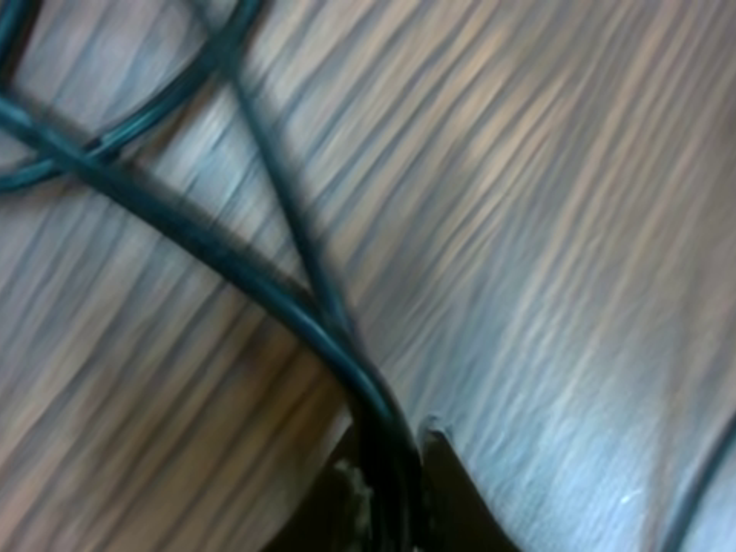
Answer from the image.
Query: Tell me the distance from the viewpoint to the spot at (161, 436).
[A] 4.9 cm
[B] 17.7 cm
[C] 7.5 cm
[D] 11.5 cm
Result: [D] 11.5 cm
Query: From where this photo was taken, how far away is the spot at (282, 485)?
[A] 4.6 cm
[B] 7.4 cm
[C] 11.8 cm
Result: [C] 11.8 cm
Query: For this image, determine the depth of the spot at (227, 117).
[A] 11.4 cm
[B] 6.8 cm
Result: [A] 11.4 cm
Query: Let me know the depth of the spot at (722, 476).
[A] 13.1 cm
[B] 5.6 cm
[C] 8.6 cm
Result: [A] 13.1 cm
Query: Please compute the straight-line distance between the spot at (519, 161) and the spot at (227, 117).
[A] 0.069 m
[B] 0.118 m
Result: [A] 0.069 m
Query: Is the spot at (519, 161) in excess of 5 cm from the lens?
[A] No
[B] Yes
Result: [B] Yes
